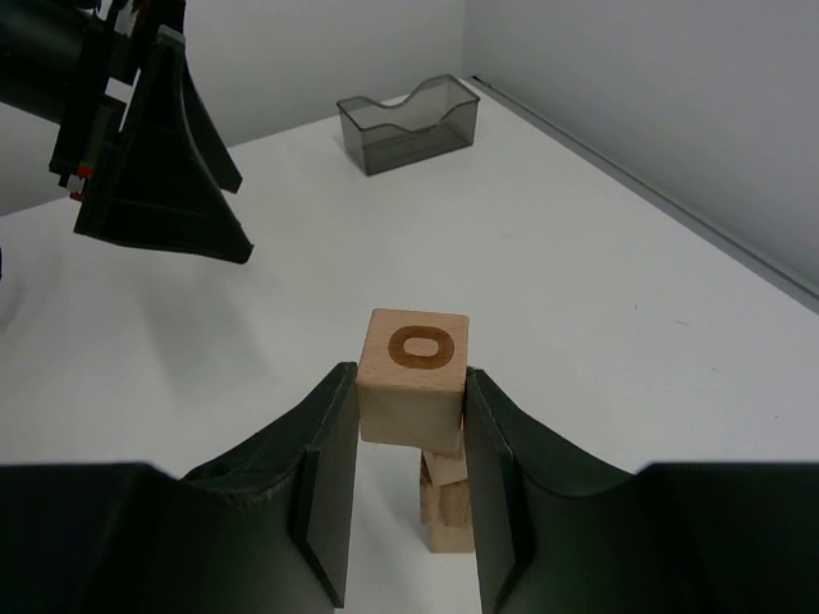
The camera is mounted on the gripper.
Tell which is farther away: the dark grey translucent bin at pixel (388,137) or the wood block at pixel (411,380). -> The dark grey translucent bin
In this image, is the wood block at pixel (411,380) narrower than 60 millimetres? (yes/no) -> Yes
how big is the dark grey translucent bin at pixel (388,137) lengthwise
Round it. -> Around 7 inches
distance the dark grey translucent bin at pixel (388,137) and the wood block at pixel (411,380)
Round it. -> Around 20 inches
